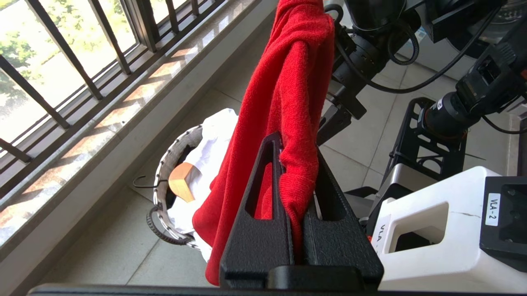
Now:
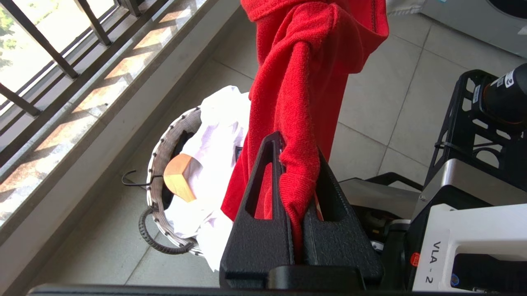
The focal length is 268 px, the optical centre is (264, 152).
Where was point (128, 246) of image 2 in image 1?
[131, 250]
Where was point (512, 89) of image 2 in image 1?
[442, 111]
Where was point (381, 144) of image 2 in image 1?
[363, 166]
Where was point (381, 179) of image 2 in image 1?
[358, 192]
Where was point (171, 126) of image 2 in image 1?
[177, 140]
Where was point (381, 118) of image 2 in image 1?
[364, 142]
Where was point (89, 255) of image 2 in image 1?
[95, 257]
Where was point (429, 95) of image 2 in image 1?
hidden
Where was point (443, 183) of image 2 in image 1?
[391, 182]
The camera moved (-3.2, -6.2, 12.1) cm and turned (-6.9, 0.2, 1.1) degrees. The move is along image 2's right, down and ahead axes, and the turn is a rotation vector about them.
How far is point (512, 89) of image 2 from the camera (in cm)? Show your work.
Match in image 1: (442, 111)
Lens distortion: small
Corrected for the turn = (442, 111) rotated by (6.9, -0.2, -1.1) degrees = (444, 74)
Shift in x = 444 − 512 = -68 px
Pixels from centre = 444 − 264 = 180 px
Depth = (focal length × move right − pixels from centre × move ahead) ÷ shift = (268 × (-3.2) − 180 × 12.1) ÷ (-68) = (-857.6 − 2178) ÷ (-68) = -3035.6 ÷ (-68) = 44.6 cm
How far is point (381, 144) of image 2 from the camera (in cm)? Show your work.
Match in image 1: (363, 166)
Lens distortion: small
Corrected for the turn = (363, 166) rotated by (6.9, -0.2, -1.1) degrees = (362, 132)
Shift in x = 362 − 381 = -19 px
Pixels from centre = 362 − 264 = 98 px
Depth = (focal length × move right − pixels from centre × move ahead) ÷ shift = (268 × (-3.2) − 98 × 12.1) ÷ (-19) = (-857.6 − 1185.8) ÷ (-19) = -2043.4 ÷ (-19) = 107.5 cm
